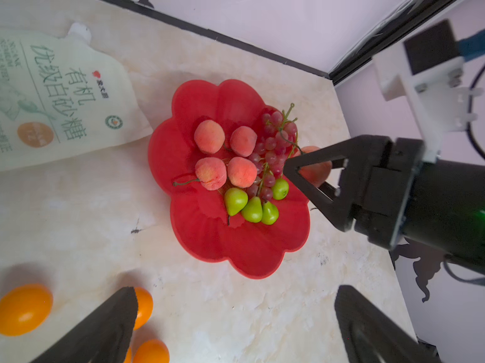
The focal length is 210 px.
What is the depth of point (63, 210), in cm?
20.3
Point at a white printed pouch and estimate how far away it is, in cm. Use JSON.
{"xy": [20, 97], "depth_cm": 20.3}
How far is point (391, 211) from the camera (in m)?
0.130
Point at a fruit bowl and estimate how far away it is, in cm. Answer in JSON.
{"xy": [240, 248], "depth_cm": 26.5}
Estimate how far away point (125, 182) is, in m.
0.240
